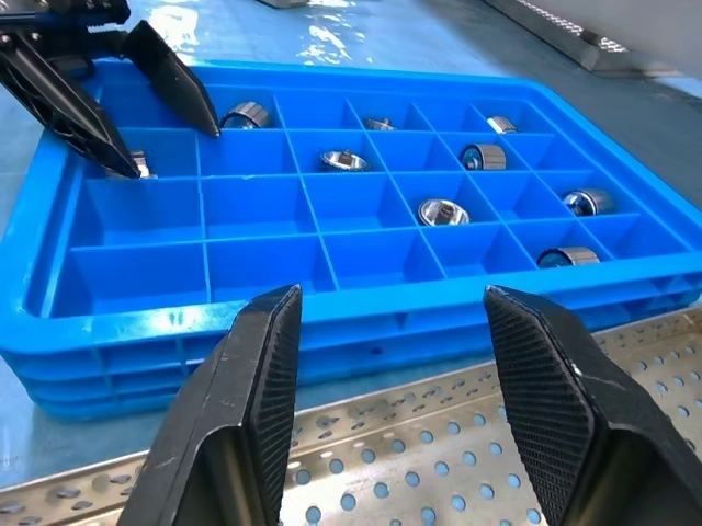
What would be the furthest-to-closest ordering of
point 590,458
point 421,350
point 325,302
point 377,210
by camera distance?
1. point 377,210
2. point 421,350
3. point 325,302
4. point 590,458

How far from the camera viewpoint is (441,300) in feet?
0.56

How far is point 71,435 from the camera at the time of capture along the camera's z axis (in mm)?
175

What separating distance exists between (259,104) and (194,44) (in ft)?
0.93

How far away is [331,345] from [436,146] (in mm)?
189

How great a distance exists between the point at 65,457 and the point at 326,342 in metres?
0.11

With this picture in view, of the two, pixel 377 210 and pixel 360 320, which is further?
pixel 377 210

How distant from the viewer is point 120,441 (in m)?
0.17

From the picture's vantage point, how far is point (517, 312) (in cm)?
8.6

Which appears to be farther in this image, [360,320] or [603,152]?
[603,152]

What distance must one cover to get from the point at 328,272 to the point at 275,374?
0.13m

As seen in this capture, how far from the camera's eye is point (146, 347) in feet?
0.48

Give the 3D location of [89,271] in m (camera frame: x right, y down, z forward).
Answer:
(-0.112, 0.003, 0.186)

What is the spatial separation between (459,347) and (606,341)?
77mm

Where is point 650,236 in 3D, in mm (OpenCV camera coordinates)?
(191, -18, 264)

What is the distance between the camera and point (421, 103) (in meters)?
0.34

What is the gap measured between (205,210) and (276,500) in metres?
0.19

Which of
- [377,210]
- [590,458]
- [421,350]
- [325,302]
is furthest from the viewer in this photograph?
[377,210]

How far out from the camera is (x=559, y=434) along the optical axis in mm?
69

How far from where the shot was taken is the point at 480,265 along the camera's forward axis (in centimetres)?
26.4

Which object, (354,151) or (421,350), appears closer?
(421,350)

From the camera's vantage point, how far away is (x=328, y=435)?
0.596ft

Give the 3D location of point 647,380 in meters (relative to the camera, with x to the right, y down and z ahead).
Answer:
(0.166, 0.064, 0.232)
